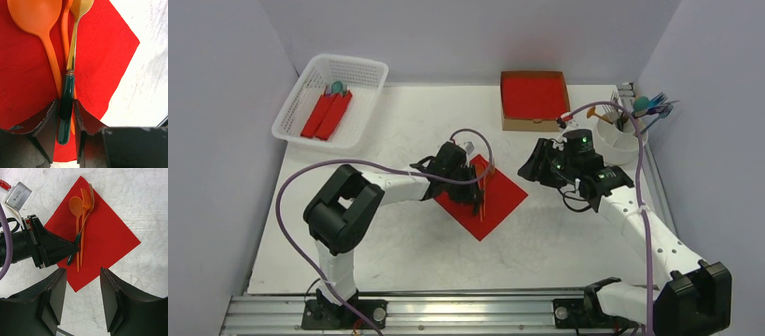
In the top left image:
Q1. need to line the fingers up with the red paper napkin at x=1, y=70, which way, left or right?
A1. Left.

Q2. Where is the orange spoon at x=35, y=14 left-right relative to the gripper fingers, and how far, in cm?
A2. 2.2 centimetres left.

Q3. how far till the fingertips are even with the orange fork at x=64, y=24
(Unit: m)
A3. Approximately 0.034 metres.

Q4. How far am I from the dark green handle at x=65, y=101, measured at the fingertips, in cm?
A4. Approximately 1.2 centimetres.

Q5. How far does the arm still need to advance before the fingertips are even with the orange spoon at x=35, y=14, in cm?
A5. Approximately 2.3 centimetres.

